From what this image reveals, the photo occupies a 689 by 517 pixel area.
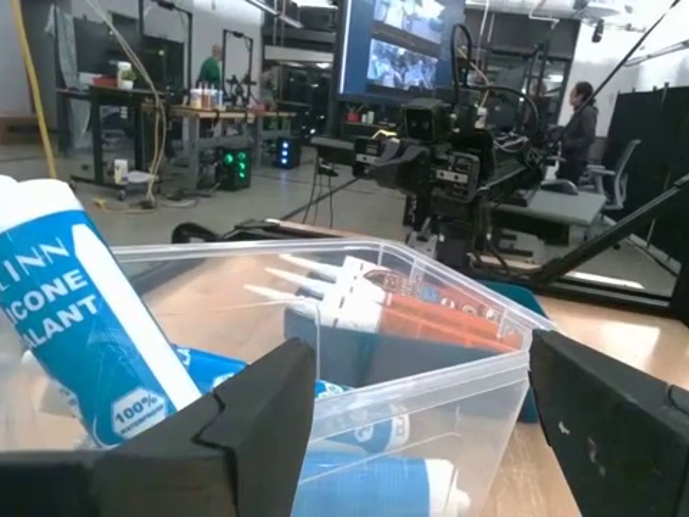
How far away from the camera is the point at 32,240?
184mm

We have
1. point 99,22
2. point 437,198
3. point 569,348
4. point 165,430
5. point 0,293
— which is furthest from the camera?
point 99,22

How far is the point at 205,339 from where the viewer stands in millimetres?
324

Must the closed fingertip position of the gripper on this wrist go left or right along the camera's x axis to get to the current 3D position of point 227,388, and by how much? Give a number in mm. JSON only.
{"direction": "left", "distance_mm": 37}

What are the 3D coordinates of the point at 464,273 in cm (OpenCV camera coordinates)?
(19.8, 2.5, 75.5)

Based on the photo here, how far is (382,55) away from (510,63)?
3.694 m

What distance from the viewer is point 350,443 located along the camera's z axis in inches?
7.58

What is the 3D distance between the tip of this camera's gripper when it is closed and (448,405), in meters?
0.114

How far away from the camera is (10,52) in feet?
15.408

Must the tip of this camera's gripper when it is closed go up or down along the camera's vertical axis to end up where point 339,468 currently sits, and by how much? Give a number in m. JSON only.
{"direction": "down", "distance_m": 0.068}

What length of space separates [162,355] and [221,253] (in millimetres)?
137

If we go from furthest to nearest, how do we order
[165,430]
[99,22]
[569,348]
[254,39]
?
1. [254,39]
2. [99,22]
3. [569,348]
4. [165,430]

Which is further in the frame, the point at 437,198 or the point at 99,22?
the point at 99,22

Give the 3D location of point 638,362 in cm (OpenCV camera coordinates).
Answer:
(37.1, 13.1, 55.8)

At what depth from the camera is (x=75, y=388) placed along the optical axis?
0.183 m

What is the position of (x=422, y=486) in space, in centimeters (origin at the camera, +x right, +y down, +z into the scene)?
(3.5, 10.2, 20.4)

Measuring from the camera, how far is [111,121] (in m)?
4.316

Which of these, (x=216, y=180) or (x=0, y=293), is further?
(x=216, y=180)

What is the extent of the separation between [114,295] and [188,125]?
4241 mm

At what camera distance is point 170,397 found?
18.6 centimetres

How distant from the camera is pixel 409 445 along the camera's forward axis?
0.209 metres

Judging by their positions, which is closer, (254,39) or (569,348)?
(569,348)

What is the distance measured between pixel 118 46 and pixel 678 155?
14.831 ft

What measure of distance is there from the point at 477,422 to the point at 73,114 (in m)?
5.026

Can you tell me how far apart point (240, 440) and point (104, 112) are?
4867 mm

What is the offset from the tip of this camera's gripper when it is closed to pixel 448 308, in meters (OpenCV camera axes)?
(0.055, 0.014, 0.208)

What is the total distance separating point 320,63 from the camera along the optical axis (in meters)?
5.009
